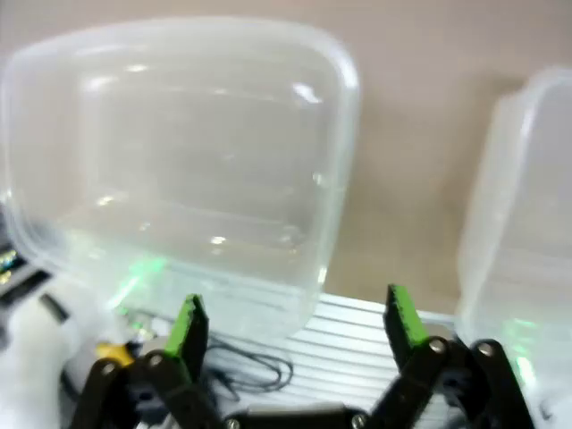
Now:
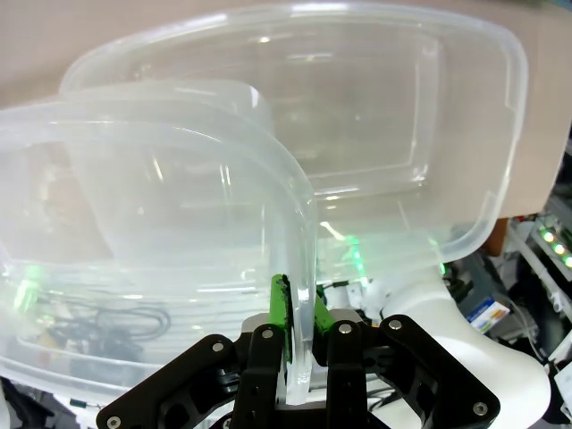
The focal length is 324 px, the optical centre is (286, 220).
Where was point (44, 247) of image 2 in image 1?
[255, 253]
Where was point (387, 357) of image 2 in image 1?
on the gripper
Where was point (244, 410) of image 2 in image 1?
on the gripper
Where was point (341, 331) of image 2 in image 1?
on the gripper
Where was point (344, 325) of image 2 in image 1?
on the gripper
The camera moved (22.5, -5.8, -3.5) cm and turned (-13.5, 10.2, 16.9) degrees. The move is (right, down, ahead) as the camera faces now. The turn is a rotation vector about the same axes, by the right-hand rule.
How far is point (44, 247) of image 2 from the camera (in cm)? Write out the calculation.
Same point in image 1: (255, 253)
Lens distortion: too large to triangulate
Depth by eye ≈ 32.9 cm
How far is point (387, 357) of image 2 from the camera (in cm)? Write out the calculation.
Same point in image 1: it moves with the camera, so can't triangulate
Depth by eye ≈ 10.3 cm
